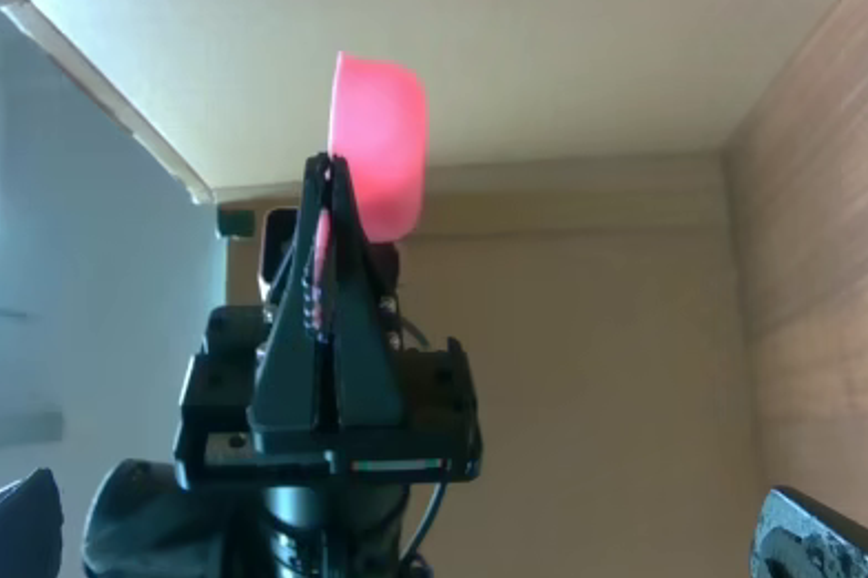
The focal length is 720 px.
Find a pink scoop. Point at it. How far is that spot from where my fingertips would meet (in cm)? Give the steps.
Where the fingertips would meet: at (407, 517), depth ~ 9.5 cm
Pink scoop: at (379, 96), depth ~ 26.1 cm
Ahead = object depth - fingertip depth = 26.1 - 9.5 = 16.6 cm
Right of the fingertips ~ -1.0 cm
Down from the fingertips ~ -9.2 cm
Distance = sqrt(ahead**2 + right**2 + down**2) = sqrt(16.6**2 + (-1.0)**2 + (-9.2)**2) = 19.0 cm
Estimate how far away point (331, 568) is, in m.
0.258
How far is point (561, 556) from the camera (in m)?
0.948
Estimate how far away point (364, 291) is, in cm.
21.4
